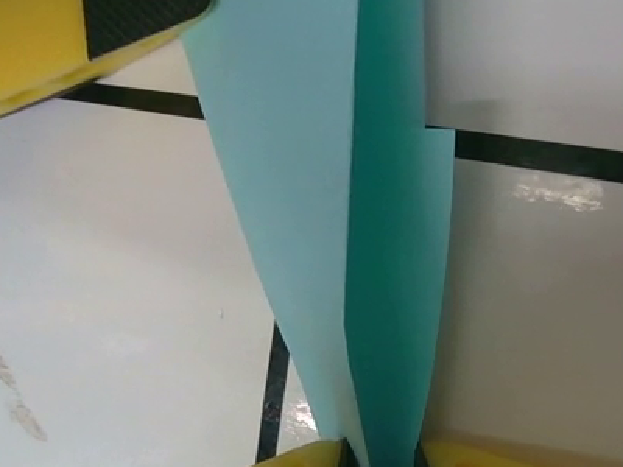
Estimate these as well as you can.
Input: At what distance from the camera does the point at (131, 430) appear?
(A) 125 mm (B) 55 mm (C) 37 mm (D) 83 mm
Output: (A) 125 mm
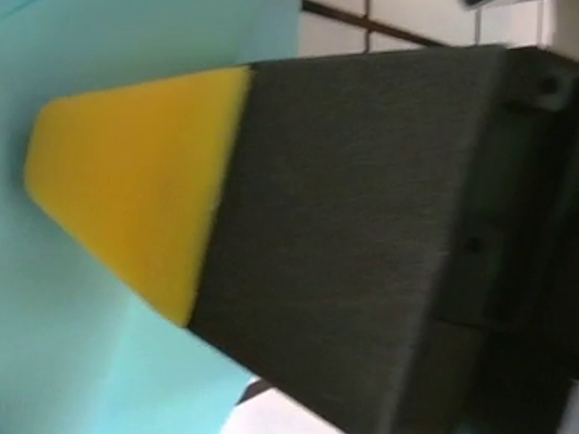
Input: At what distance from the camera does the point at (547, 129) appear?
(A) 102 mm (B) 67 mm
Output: (A) 102 mm
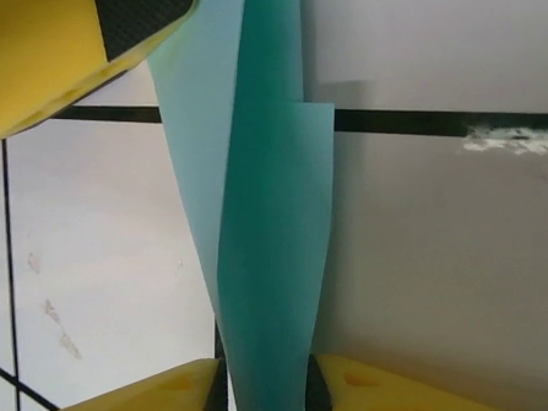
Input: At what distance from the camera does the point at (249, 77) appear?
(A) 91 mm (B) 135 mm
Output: (A) 91 mm
